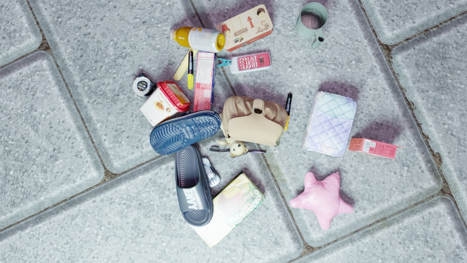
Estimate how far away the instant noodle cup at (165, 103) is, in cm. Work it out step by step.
Edge pixels: (145, 117), (181, 90)
Real size ≈ 14.4 cm
Size in pixels = √((181 − 145)² + (117 − 90)²) = 45 px
Focal length ≈ 330 px
Distance from the camera = focal length × real size ÷ size in pixels = 330 × 14.4 ÷ 45 = 105.6 cm
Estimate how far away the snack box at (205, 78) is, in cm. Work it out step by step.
Edge pixels: (205, 51), (201, 110)
Real size ≈ 19.0 cm
Size in pixels = √((205 − 201)² + (110 − 51)²) = 59 px
Distance from the camera = focal length × real size ÷ size in pixels = 330 × 19.0 ÷ 59 = 106.3 cm
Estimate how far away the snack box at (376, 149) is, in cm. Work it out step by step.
Edge pixels: (349, 142), (396, 153)
Real size ≈ 14.7 cm
Size in pixels = √((396 − 349)² + (153 − 142)²) = 48 px
Distance from the camera = focal length × real size ÷ size in pixels = 330 × 14.7 ÷ 48 = 101.1 cm
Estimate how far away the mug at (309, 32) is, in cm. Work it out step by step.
Edge pixels: (319, 3), (312, 48)
Real size ≈ 14.4 cm
Size in pixels = √((319 − 312)² + (48 − 3)²) = 46 px
Distance from the camera = focal length × real size ÷ size in pixels = 330 × 14.4 ÷ 46 = 103.3 cm
